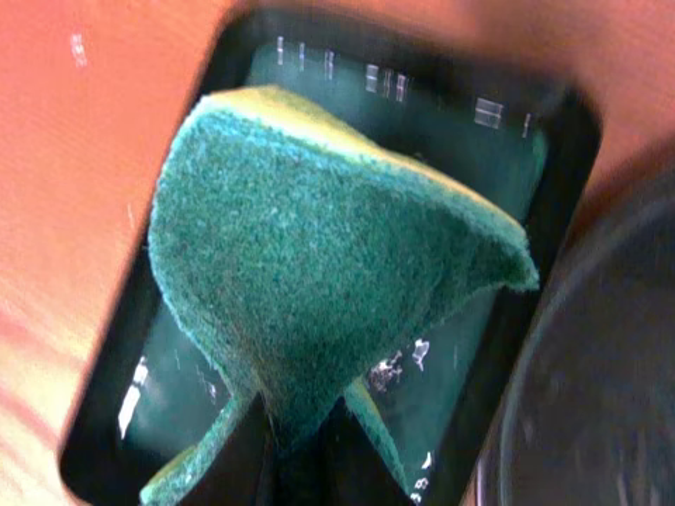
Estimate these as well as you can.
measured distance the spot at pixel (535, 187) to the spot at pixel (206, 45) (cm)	20.5
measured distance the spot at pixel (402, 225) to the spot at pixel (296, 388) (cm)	3.3
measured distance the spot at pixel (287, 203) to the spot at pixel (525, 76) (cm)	20.1
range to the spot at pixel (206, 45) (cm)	26.7
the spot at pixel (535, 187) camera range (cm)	25.3
